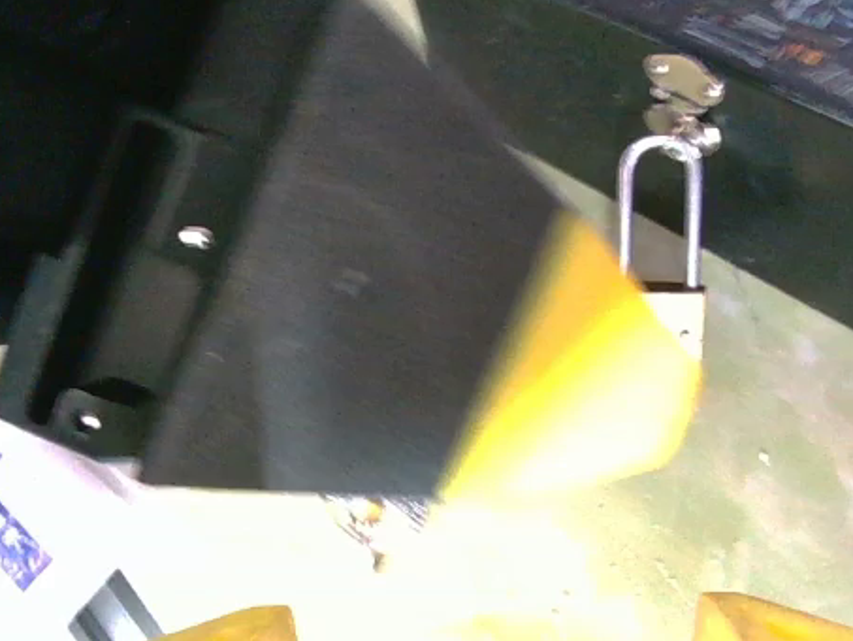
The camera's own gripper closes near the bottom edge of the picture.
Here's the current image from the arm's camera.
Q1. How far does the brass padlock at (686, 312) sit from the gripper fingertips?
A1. 0.161 m.

